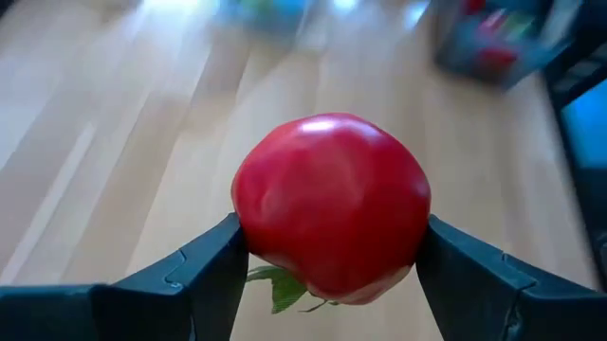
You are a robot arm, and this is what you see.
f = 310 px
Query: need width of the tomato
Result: about 6.0 centimeters
